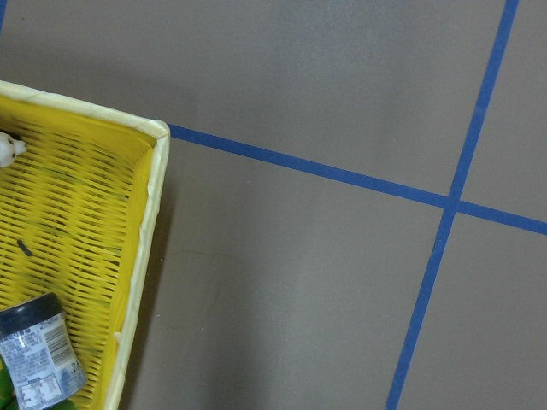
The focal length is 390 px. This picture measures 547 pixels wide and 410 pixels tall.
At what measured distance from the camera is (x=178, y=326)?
33.7 cm

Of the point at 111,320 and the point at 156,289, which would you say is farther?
the point at 156,289

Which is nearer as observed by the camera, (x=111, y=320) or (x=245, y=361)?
(x=111, y=320)

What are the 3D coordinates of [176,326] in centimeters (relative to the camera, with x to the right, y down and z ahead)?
(-8.3, 10.5, 33.7)

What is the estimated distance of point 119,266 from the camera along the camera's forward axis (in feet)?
1.047

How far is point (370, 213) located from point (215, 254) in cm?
13.4

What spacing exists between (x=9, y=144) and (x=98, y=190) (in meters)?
0.070

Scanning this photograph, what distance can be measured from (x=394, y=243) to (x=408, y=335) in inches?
3.15

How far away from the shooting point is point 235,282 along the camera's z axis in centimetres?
33.5

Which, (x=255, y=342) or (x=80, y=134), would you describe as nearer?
(x=80, y=134)

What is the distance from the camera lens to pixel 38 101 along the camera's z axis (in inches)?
9.86

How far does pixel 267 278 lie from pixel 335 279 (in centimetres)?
5.7

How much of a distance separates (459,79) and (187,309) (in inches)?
11.68

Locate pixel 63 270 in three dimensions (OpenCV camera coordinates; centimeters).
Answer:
(-17.5, 5.6, 32.8)

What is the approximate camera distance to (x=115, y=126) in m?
0.255

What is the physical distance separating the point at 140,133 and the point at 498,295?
0.313 metres

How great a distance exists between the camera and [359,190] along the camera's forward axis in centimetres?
32.9

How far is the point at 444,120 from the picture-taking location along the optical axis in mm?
324

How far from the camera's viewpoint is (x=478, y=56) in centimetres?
32.1

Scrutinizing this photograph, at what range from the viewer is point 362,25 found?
320 millimetres

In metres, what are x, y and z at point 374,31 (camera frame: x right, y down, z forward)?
(0.082, -0.140, 0.321)
